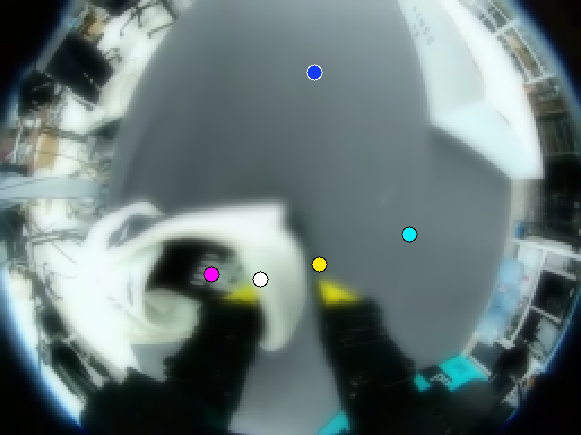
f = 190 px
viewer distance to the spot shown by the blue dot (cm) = 17.2
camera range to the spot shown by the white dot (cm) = 8.4
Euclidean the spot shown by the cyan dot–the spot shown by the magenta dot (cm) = 20.4
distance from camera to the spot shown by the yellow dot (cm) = 18.6
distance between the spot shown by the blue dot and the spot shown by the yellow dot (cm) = 21.0
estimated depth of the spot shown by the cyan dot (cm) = 18.7
